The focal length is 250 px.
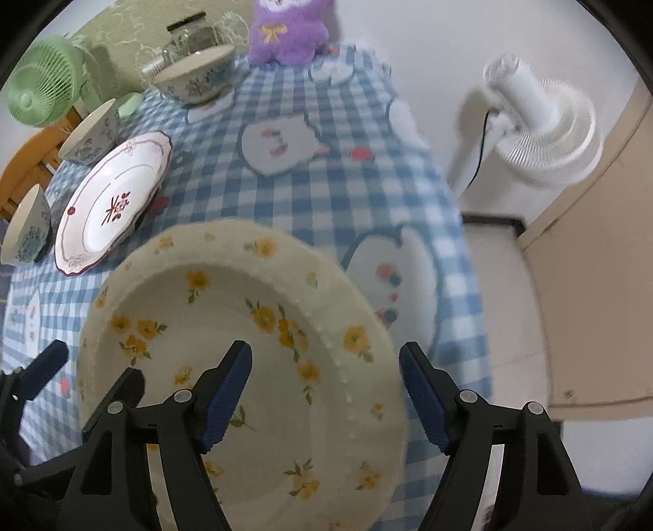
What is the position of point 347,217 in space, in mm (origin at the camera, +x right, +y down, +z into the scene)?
(16, -45, 178)

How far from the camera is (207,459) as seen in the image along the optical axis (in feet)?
0.356

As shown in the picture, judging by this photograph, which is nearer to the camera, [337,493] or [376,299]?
[337,493]

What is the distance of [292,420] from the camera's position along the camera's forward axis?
0.115m

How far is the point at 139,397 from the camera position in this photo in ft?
0.310

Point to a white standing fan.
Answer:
[539,135]

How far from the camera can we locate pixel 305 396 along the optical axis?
118 millimetres

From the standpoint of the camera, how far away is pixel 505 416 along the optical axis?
0.061 meters

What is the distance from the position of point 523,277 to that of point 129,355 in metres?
1.329

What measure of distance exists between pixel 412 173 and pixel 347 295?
0.142 metres

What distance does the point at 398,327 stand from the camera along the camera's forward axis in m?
0.148

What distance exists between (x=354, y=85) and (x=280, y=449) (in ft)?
1.226

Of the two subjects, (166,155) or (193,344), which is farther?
(166,155)

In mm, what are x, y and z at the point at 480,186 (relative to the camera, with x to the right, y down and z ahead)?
(585, -352, 764)

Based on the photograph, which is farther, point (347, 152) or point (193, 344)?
point (347, 152)

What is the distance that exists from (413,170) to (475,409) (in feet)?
0.628

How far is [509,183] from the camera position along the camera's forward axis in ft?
2.356

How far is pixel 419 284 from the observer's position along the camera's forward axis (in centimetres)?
15.7
